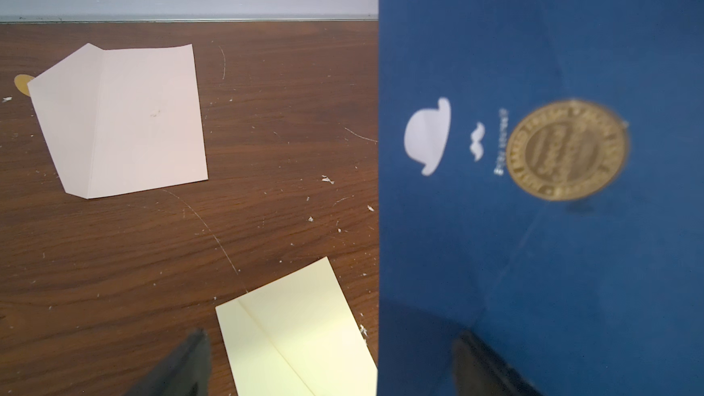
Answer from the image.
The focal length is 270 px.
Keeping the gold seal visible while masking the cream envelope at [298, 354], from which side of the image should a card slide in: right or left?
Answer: left
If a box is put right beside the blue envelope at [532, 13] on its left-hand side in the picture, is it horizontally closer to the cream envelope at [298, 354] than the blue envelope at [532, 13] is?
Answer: yes
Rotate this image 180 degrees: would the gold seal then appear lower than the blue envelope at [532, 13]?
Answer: no
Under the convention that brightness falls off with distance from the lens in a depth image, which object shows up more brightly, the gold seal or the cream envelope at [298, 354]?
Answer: the gold seal
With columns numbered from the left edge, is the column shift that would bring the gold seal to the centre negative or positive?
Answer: negative
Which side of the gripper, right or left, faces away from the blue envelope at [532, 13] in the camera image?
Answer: left
